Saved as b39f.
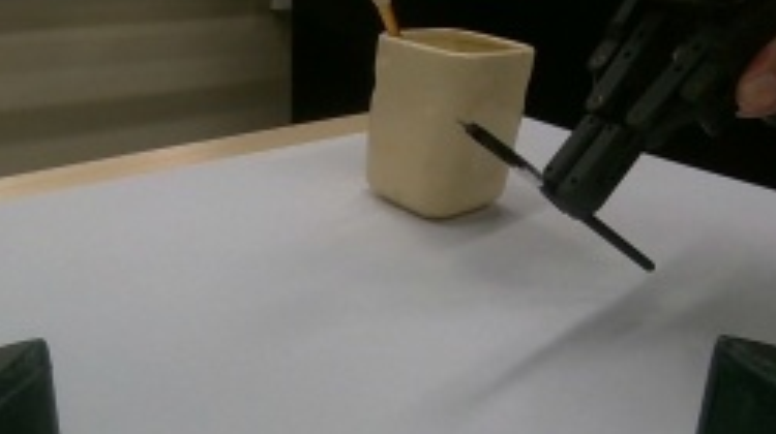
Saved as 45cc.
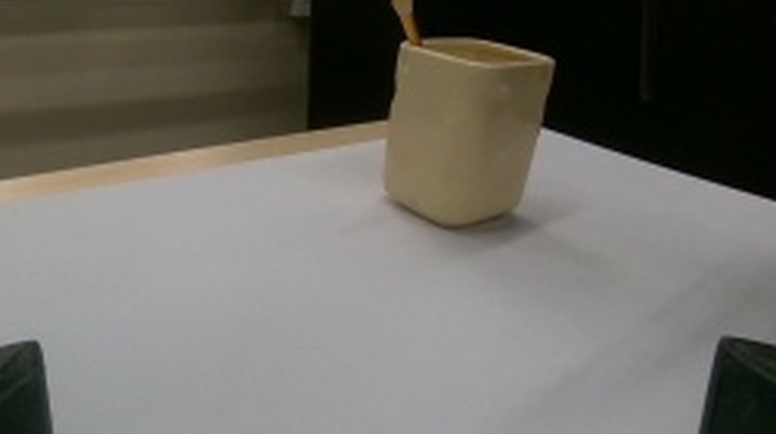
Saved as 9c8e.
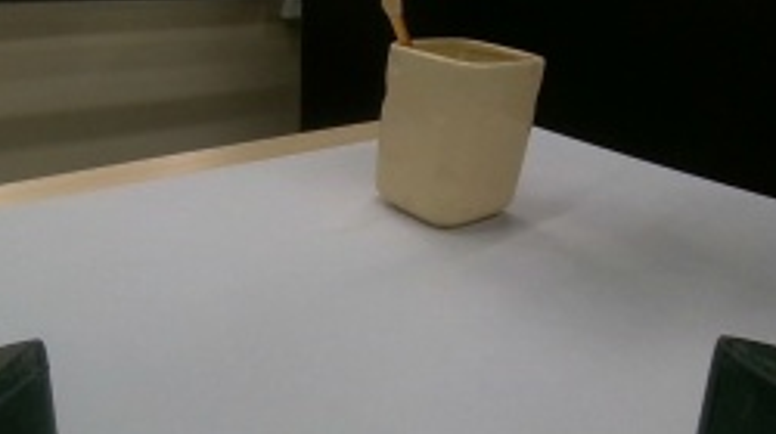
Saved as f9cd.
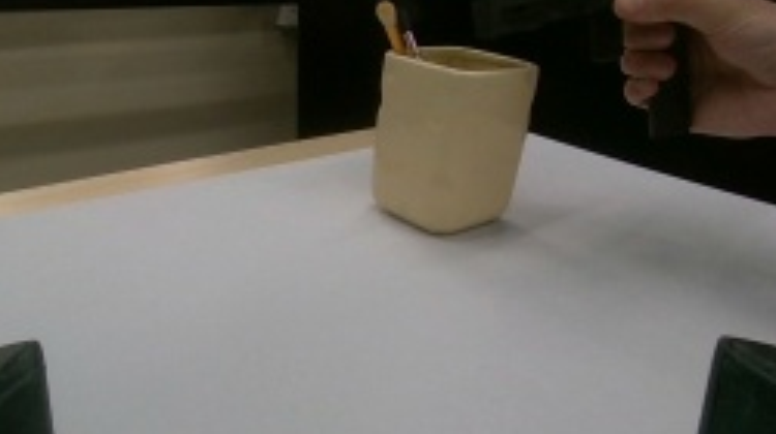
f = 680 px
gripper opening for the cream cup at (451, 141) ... 10 cm
